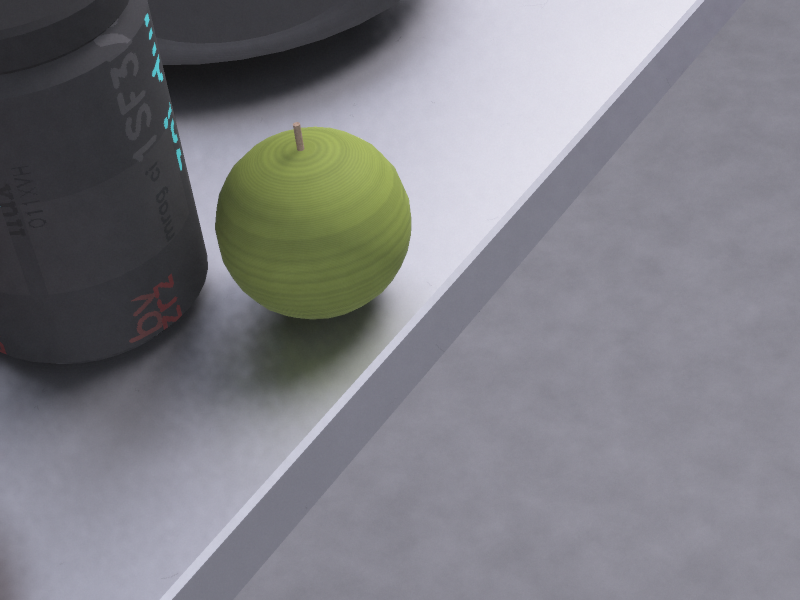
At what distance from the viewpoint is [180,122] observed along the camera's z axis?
663 millimetres

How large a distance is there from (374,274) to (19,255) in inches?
4.66

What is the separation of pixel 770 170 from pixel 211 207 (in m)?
1.62

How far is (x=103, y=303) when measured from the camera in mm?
527

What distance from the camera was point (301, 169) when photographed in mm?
517

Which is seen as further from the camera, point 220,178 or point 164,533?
point 220,178

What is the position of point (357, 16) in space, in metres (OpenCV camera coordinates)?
(-0.019, -0.125, 0.680)

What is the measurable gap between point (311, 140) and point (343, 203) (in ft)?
0.10

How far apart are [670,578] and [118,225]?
3.911 feet

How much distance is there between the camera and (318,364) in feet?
1.76

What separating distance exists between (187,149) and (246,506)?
0.679 ft

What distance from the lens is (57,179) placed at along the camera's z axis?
49.3 cm

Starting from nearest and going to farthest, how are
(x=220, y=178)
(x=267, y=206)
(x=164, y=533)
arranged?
1. (x=164, y=533)
2. (x=267, y=206)
3. (x=220, y=178)

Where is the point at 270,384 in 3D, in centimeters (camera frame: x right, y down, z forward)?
(-4.5, 2.9, 53.1)

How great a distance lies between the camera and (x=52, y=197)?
496 millimetres

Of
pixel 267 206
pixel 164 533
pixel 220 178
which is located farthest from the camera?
pixel 220 178

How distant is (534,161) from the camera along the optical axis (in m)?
0.61

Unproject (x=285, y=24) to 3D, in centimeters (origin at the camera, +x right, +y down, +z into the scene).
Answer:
(-5.3, -12.7, 70.9)

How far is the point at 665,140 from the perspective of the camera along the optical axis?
219.4 centimetres

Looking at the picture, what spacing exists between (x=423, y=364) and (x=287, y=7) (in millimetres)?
233

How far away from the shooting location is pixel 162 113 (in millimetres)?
518

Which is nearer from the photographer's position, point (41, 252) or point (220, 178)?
point (41, 252)
